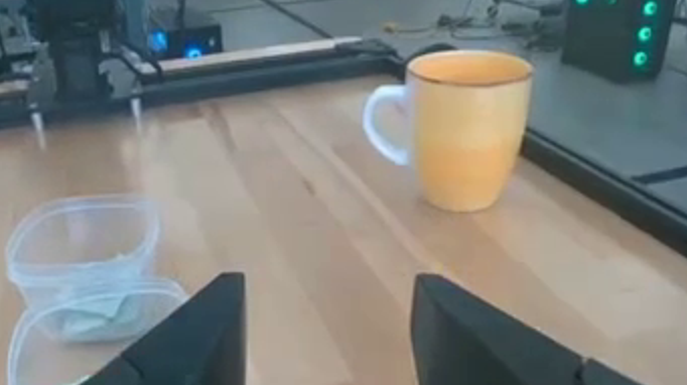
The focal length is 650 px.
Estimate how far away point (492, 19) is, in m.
4.714
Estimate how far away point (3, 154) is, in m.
0.668
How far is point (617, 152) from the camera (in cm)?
289.8
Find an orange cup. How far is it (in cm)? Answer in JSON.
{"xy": [464, 93], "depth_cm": 44.4}
